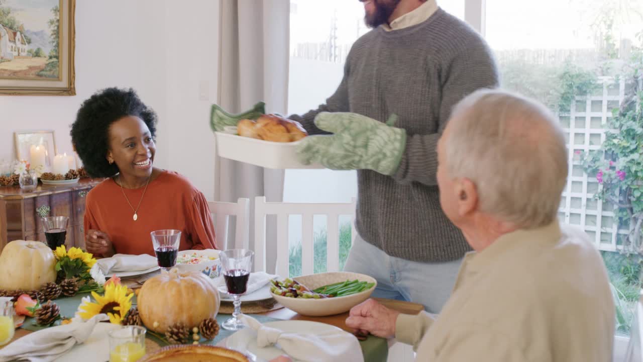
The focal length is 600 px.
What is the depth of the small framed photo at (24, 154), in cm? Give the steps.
Edge pixels: (15, 151), (56, 151)
True size: about 23.4 cm
Size in the image = 56 - 15 = 41 px
Depth = focal length * true size / size in the image = 600 * 23.4 / 41 = 342.4 cm
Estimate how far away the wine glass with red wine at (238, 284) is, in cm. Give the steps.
Edge pixels: (236, 248), (236, 330)
True size: about 18.8 cm
Size in the image = 330 - 248 = 82 px
Depth = focal length * true size / size in the image = 600 * 18.8 / 82 = 137.6 cm
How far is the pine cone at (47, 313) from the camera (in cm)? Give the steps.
Edge pixels: (34, 314), (60, 314)
True size: about 6.0 cm
Size in the image = 60 - 34 = 26 px
Depth = focal length * true size / size in the image = 600 * 6.0 / 26 = 138.5 cm
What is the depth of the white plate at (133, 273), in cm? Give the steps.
Edge pixels: (106, 276), (159, 269)
True size: about 15.7 cm
Size in the image = sqrt((159 - 106)^2 + (276 - 269)^2) = 53 px
Depth = focal length * true size / size in the image = 600 * 15.7 / 53 = 177.7 cm
